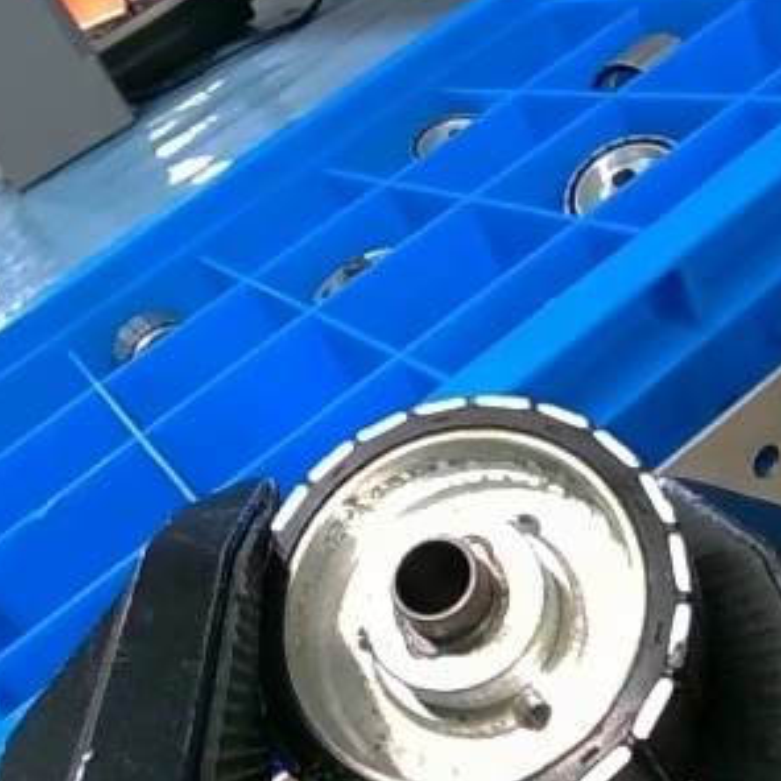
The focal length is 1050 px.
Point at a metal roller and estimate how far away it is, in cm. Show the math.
Pixel: (484, 655)
Endpoints: (286, 608), (697, 637)
Size in pixels = √((697 - 286)² + (637 - 608)²) = 412 px
Actual size ≈ 3.2 cm
Depth = focal length · actual size / size in pixels = 1050 · 3.2 / 412 = 8.2 cm
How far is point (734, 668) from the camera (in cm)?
7.7
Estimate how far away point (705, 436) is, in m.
0.169
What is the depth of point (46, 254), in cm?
64.4
